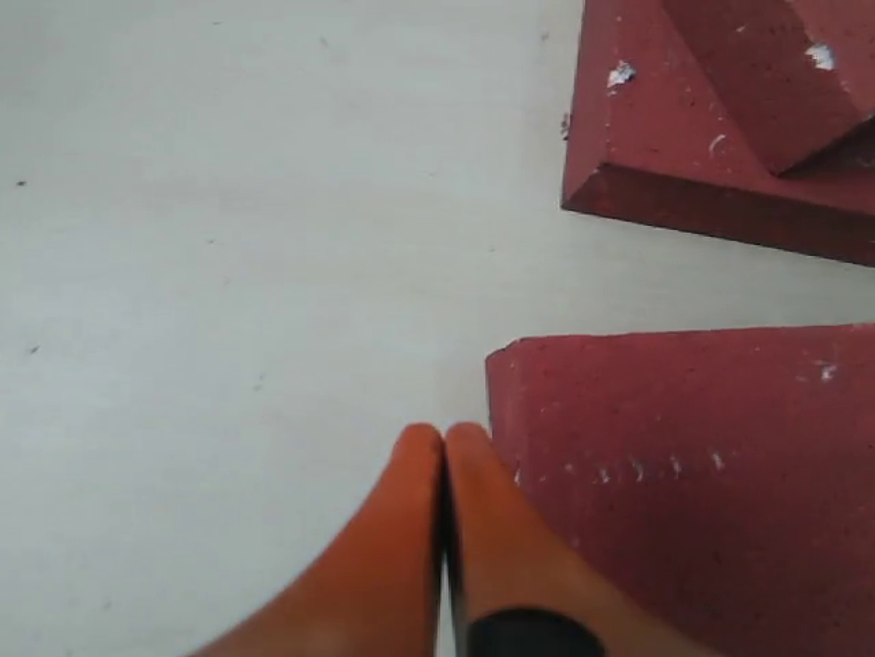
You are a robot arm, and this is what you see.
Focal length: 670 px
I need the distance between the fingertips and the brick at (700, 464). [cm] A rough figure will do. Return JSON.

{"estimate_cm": 14}

